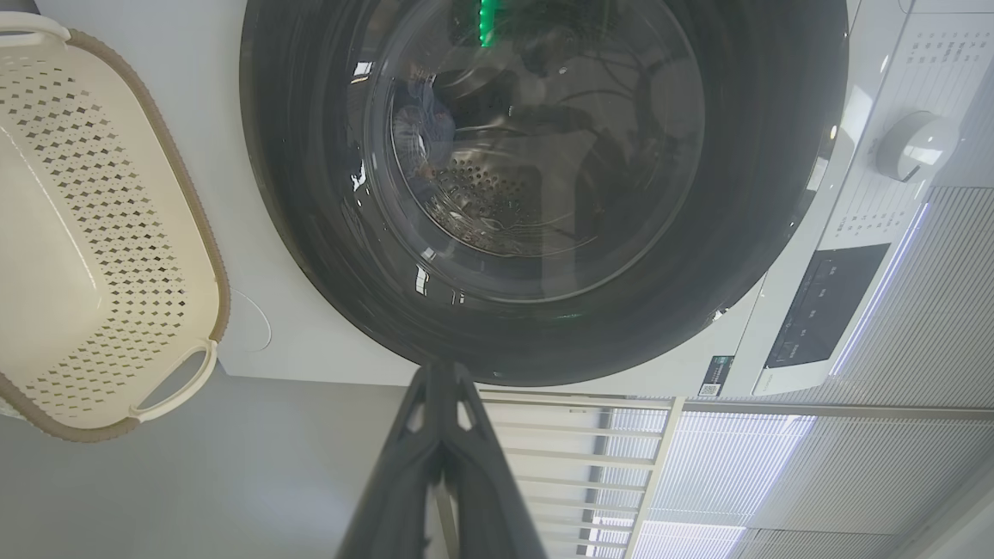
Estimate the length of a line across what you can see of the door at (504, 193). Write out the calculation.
Real span ≈ 44.9 cm
Edge pixels: (260, 193), (803, 193)
Apparent span = 803 - 260 = 543 px
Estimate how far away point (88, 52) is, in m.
0.299
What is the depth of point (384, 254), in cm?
41.5
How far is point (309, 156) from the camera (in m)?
0.360
